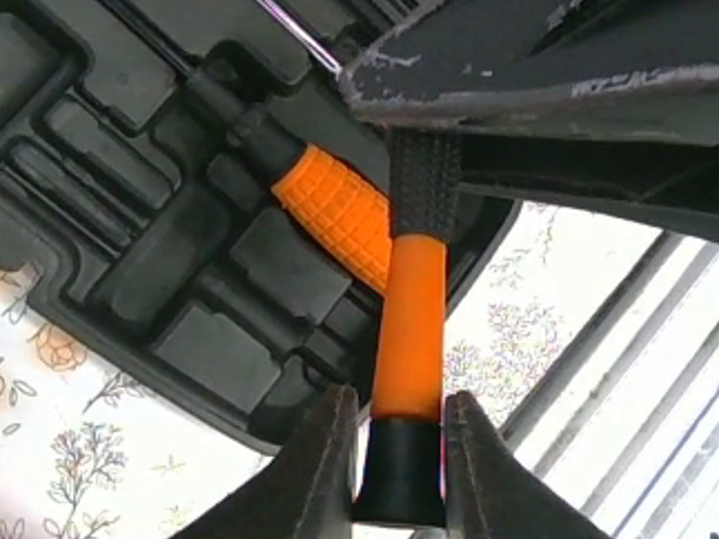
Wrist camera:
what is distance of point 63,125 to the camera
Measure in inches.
~10.3 inches
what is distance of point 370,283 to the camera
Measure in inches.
~11.7 inches
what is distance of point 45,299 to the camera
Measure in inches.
~9.9 inches
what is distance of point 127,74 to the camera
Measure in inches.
~10.6 inches
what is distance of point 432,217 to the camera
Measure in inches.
~5.8 inches
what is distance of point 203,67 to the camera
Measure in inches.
~10.9 inches
